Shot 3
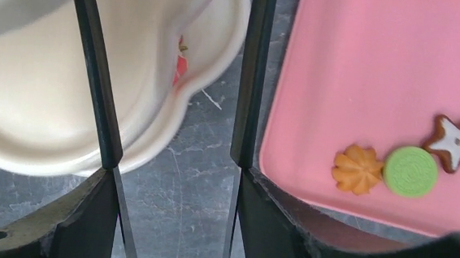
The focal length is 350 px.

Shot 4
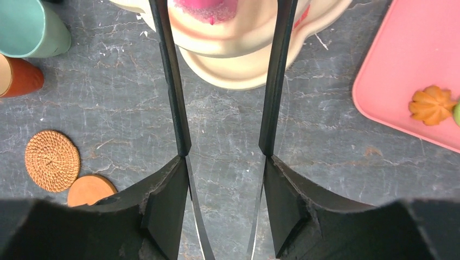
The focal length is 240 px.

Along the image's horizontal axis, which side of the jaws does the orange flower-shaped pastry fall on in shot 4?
right
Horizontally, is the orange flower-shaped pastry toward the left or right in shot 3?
right
